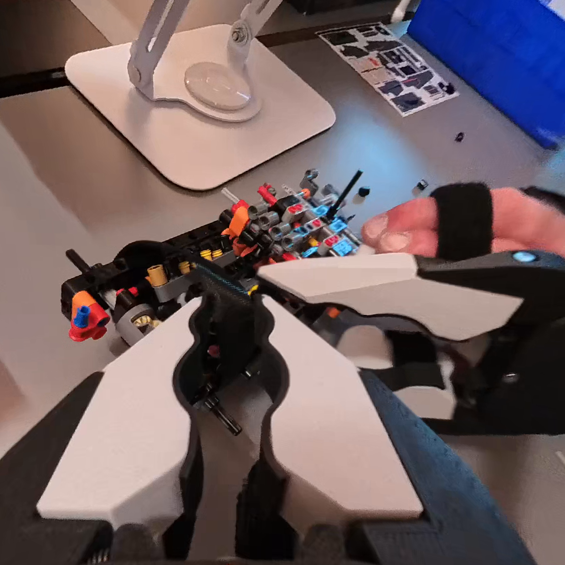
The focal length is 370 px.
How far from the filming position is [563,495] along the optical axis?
276 millimetres

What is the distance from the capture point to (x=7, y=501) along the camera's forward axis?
0.171 feet

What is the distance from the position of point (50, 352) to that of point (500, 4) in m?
0.653

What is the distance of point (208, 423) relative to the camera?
0.649 feet

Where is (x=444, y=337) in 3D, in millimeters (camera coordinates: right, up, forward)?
(66, -26, 166)

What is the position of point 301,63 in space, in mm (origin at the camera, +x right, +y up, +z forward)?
(13, 239, 468)

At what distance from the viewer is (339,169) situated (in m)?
0.386

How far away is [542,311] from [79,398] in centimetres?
16.5

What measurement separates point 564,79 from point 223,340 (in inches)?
23.67

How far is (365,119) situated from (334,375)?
41.8 cm

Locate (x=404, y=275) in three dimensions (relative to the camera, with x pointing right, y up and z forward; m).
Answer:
(0.045, 0.000, 0.154)

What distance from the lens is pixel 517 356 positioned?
164mm

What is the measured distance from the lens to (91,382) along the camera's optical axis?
81 millimetres

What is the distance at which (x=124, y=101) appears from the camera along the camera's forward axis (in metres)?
0.311

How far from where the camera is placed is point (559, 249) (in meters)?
0.192

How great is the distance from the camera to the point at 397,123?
47.8 centimetres
